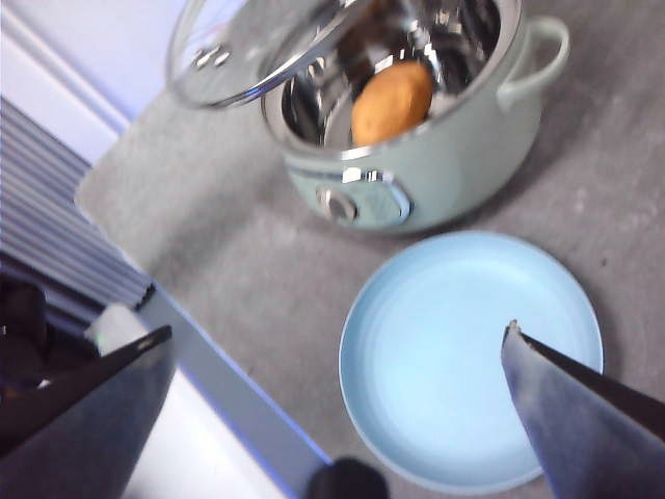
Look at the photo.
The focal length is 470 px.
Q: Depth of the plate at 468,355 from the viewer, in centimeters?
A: I'd say 37.7 centimeters.
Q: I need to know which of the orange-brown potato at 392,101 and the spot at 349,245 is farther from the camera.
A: The spot at 349,245 is further away.
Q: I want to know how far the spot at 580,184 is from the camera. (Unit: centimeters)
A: Looks like 41.1 centimeters.
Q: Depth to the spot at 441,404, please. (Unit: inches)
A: The camera is 14.4 inches from the spot at 441,404.
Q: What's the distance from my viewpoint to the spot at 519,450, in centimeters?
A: The camera is 32.7 centimeters from the spot at 519,450.
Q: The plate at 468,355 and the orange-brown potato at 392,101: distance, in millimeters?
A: Around 227 millimeters, point to point.
